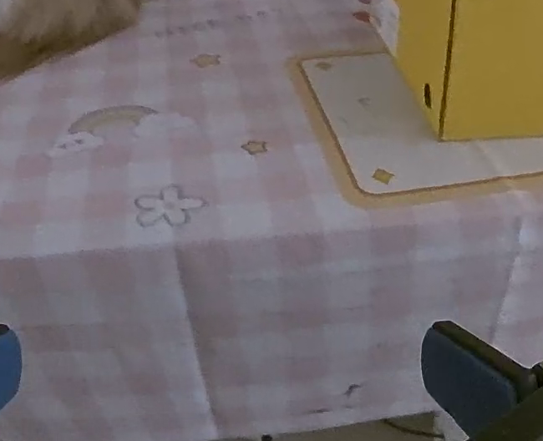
Question: Depth estimate for point (398, 213), please. Tell me briefly.
Answer: The camera's distance to point (398, 213) comes out to 0.343 metres.

Question: Please determine whether point (176, 431) is closer to the camera than point (246, 332).
Answer: No

Question: Which of point (182, 127) and point (45, 318) is at the front, depth-wise? Use a full sentence.
Answer: Looking at point (182, 127) and point (45, 318), what sits nearer the lens is point (45, 318).

Question: Estimate how far from the lens point (311, 255) is. Use a full sentence.
Answer: As far as I can tell, point (311, 255) is 0.339 metres from the camera.

Question: If I'm looking through this camera, how far away is point (361, 353)? Use a full sentence.
Answer: The estimated depth of point (361, 353) from the camera is 0.393 metres.

Question: Can you measure point (182, 127) to point (246, 332)? Use a full sentence.
Answer: The direct distance between point (182, 127) and point (246, 332) works out to 0.146 metres.

Question: What's the straight distance from point (398, 213) over to point (361, 353)? Tell me briefly.
Answer: From point (398, 213) to point (361, 353) it is 0.103 metres.

